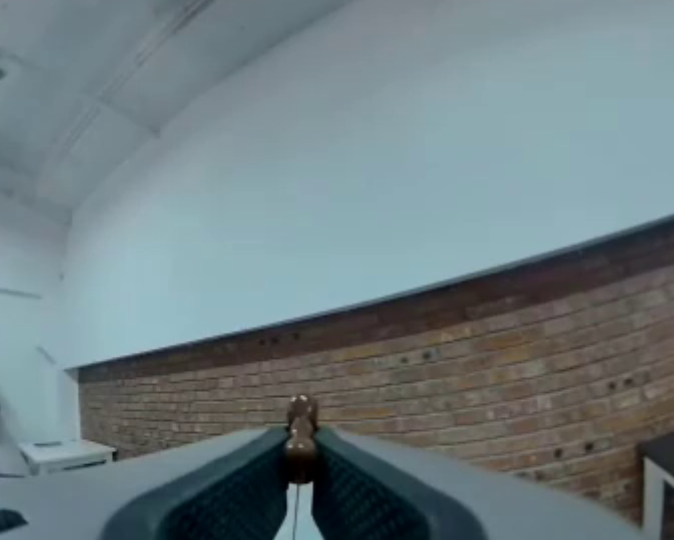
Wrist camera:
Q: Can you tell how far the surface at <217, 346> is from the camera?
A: 145.8 centimetres
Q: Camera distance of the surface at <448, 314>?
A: 104.5 centimetres
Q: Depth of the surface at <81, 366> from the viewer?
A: 189.2 centimetres
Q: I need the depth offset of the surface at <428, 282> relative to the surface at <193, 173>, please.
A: -66.6 centimetres
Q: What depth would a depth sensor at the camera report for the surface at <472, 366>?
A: 97.0 centimetres
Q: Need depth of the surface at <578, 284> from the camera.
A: 88.2 centimetres
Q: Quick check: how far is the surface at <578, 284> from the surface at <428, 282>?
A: 51.6 centimetres
